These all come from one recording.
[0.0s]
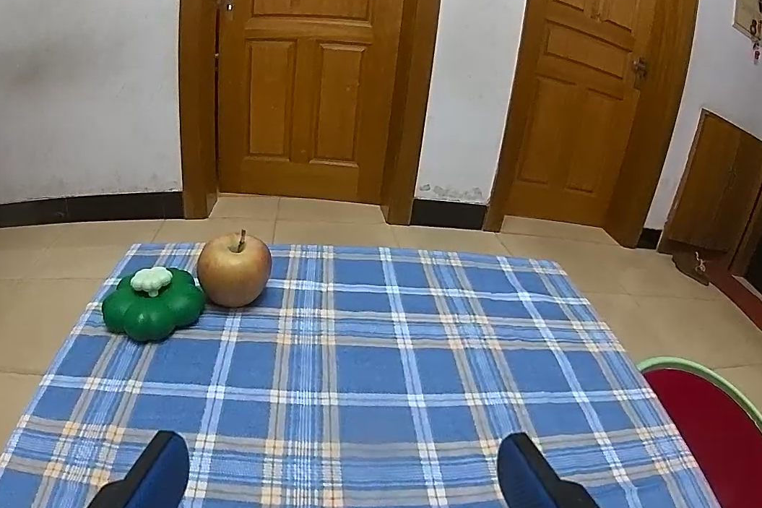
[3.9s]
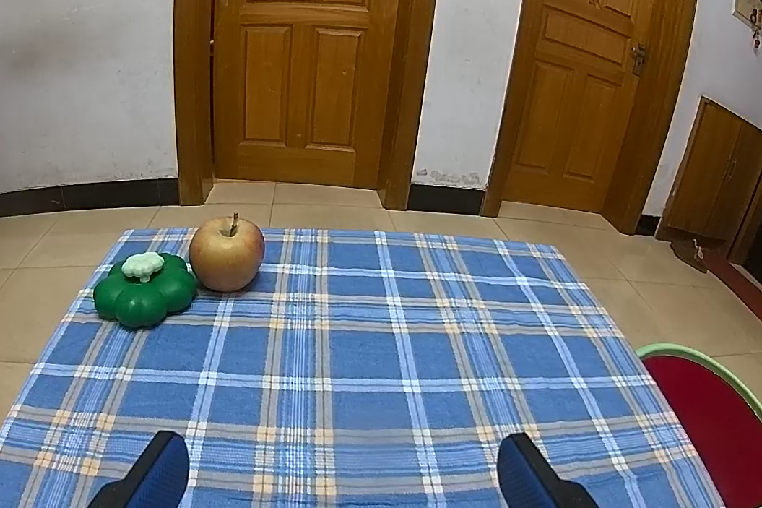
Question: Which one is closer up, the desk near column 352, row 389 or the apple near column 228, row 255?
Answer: The desk.

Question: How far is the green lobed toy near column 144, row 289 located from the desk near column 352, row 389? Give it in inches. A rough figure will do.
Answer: Roughly 8 inches.

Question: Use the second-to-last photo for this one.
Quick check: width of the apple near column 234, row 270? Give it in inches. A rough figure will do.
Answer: Roughly 3 inches.

